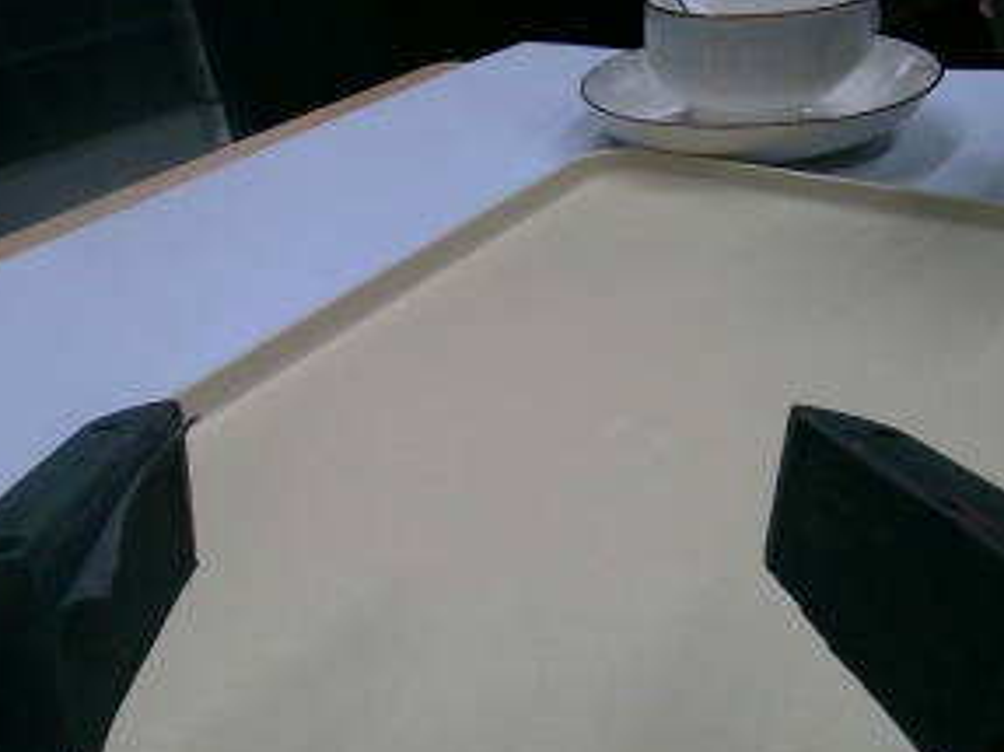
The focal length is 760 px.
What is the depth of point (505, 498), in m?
0.225
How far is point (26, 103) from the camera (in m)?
1.524
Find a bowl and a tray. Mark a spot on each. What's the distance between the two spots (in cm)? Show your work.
Bowl: at (753, 50), depth ≈ 35.5 cm
Tray: at (484, 641), depth ≈ 18.7 cm
Difference in the image plane ≈ 26.8 cm
Depth difference = 35.5 - 18.7 = 16.8 cm
Total distance = sqrt(difference in the image plane^2 + depth difference^2) = sqrt(26.8^2 + 16.8^2) = 31.6 cm
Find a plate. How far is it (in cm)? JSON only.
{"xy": [666, 127], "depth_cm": 37.1}
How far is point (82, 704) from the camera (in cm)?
6.9
